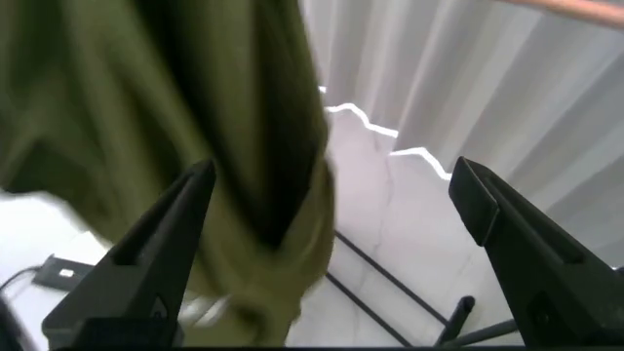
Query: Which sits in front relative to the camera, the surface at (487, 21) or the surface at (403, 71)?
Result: The surface at (487, 21)
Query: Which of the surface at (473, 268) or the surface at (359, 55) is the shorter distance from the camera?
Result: The surface at (473, 268)
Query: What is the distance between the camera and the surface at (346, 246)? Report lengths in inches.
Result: 46.1 in
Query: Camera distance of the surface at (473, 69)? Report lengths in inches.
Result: 40.5 in
